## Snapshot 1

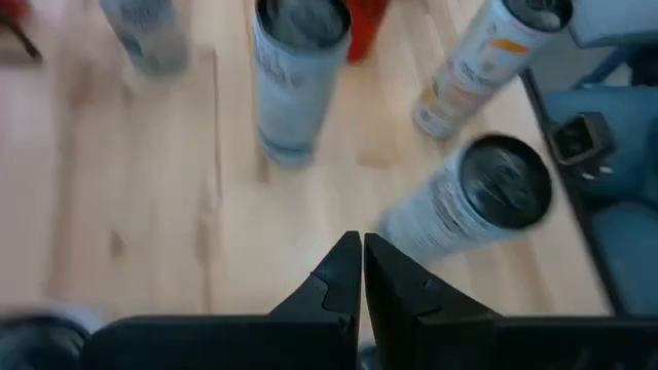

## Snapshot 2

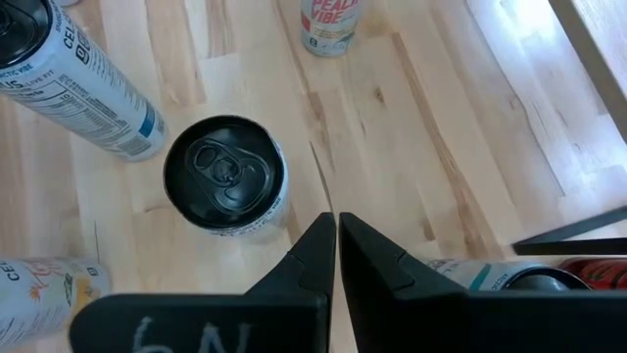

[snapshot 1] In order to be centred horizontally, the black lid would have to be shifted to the left.
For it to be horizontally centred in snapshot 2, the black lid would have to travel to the right.
